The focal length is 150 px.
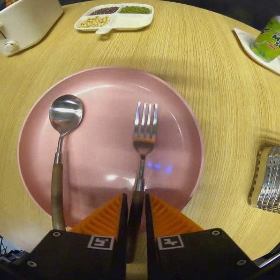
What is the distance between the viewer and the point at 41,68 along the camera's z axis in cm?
19.7

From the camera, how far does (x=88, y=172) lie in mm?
162

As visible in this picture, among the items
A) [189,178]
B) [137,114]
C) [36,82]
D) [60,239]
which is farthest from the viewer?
[36,82]

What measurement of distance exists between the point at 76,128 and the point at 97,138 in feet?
0.097

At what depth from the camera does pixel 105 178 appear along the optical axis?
0.161 m

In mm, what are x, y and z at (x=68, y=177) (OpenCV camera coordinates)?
(-82, 51, 160)

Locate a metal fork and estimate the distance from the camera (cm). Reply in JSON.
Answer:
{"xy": [144, 131], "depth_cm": 16.5}

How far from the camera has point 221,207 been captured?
160mm

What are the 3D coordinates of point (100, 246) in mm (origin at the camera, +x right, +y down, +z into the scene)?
(-19, 61, 57)

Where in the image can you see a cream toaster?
(22, 20)

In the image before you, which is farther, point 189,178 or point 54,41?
point 54,41

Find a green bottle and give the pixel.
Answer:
(274, 37)

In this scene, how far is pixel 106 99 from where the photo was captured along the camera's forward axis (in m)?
0.173

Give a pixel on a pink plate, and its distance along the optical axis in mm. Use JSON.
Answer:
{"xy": [109, 86], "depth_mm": 173}

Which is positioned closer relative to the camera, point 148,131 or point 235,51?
point 148,131

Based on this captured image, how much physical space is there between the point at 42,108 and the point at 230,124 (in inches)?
9.40

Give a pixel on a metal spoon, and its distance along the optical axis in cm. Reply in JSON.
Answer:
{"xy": [64, 116], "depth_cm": 16.1}

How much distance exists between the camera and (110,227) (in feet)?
0.276

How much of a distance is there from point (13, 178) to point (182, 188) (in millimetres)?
235

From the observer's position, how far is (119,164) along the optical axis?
0.164 meters

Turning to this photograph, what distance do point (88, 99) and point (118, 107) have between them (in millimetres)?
40

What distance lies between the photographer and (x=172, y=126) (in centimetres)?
16.5
